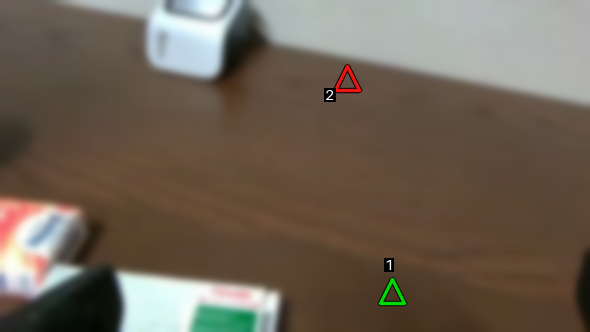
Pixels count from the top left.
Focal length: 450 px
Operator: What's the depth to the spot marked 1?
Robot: 29.7 cm
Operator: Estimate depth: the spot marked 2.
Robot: 53.3 cm
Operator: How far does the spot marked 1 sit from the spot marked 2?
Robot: 30.1 cm
